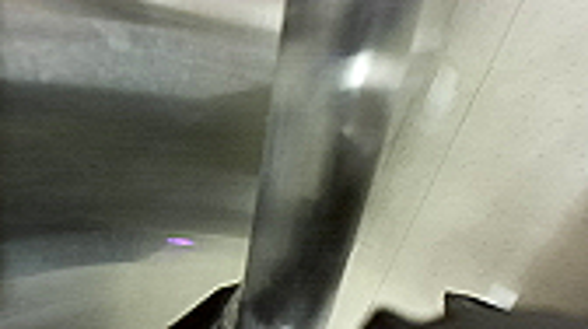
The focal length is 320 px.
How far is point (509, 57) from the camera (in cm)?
69.5
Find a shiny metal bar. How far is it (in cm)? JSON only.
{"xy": [344, 36], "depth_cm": 8.4}
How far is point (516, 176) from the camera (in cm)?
70.9
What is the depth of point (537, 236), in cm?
70.1
